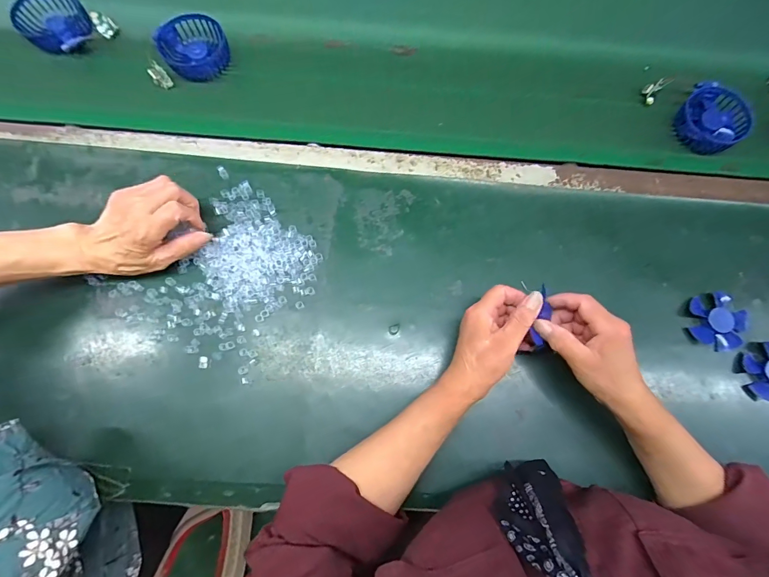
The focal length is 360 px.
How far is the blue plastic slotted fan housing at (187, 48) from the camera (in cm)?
51.7
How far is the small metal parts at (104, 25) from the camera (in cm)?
52.7
